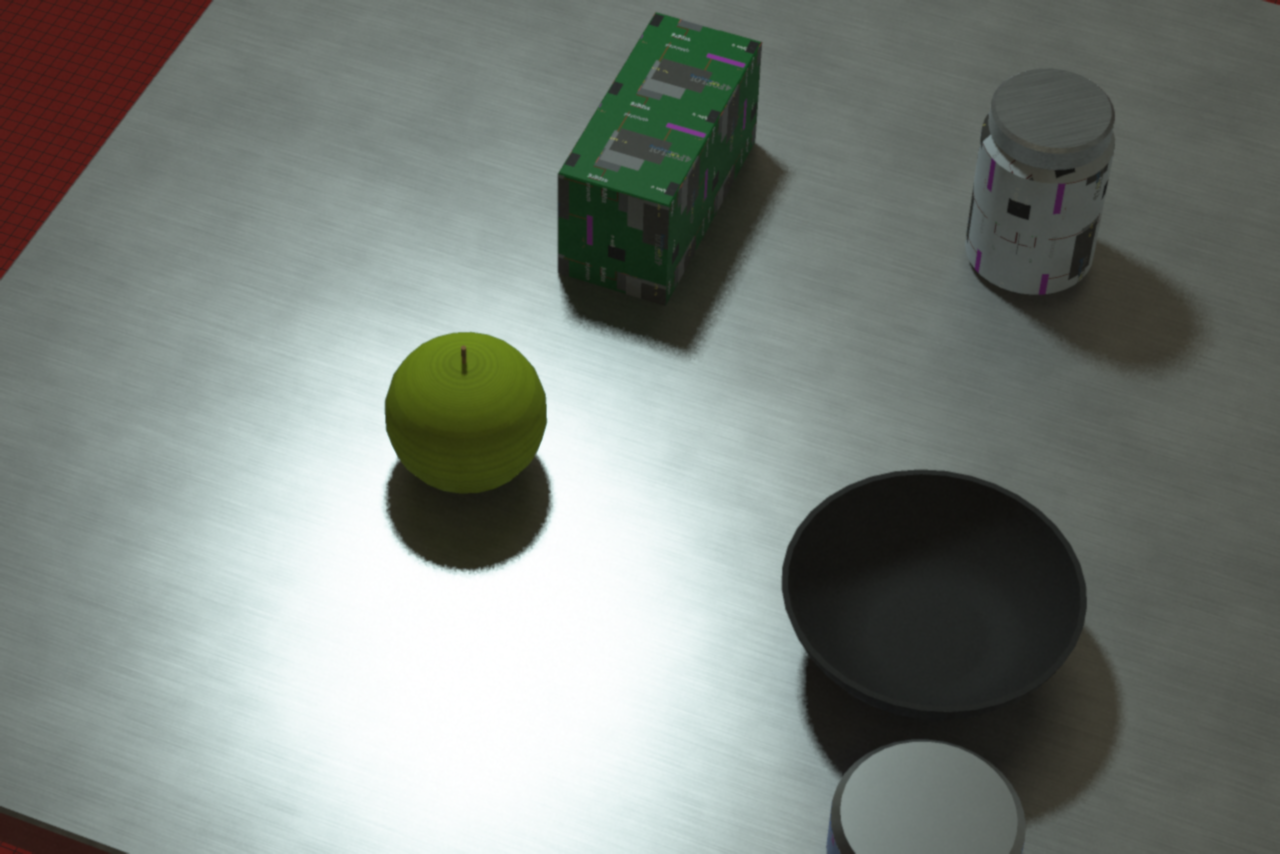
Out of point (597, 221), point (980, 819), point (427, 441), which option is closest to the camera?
point (980, 819)

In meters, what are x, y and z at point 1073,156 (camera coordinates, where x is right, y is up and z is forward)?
(0.214, 0.134, 1.447)

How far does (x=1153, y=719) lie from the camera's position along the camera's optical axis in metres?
1.350

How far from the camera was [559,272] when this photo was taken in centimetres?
152.6

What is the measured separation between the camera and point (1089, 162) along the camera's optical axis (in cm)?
145.6

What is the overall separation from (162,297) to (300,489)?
0.494 ft

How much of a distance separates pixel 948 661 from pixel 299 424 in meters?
0.345

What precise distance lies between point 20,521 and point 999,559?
1.543 ft

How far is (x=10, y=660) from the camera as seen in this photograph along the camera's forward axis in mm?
1359

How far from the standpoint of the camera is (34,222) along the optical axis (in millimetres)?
2440

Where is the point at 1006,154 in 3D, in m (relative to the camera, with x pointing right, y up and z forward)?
(0.183, 0.136, 1.463)

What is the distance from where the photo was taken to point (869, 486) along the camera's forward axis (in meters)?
1.387

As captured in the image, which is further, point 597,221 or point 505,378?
point 597,221

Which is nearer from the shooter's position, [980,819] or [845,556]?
[980,819]

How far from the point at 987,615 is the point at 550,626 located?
20.6 cm

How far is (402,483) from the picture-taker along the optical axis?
4.702 ft

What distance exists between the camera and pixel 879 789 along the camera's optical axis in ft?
4.198
